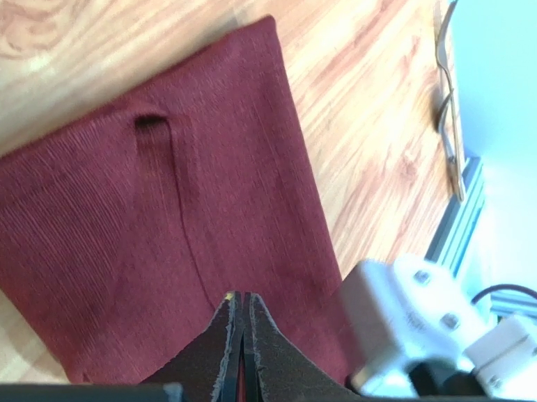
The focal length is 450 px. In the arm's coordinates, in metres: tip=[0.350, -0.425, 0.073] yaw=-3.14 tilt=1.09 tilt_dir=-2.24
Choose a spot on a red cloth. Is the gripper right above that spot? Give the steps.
Red cloth: pixel (146, 213)
Where the gripper would land: (137, 283)
Offset right in the image ≈ 0.004 m
Offset up in the image ≈ 0.029 m
Image right, in the arm's axes = (cos(yaw), sin(yaw)) = (cos(-3.14), sin(-3.14)) = (-1.000, -0.002)
Image up, in the arm's axes = (-sin(yaw), cos(yaw)) = (0.002, -1.000)
Move = offset right * image right + offset up * image up = 0.004 * (-1.000, -0.002) + 0.029 * (0.002, -1.000) = (-0.004, -0.029) m
New position = tip + move = (0.350, -0.425) + (-0.004, -0.029) = (0.346, -0.454) m
Length of the move = sqrt((-0.004)^2 + (-0.029)^2) = 0.029 m
Lined up (within 0.02 m)? 0.029 >= 0.02, so no
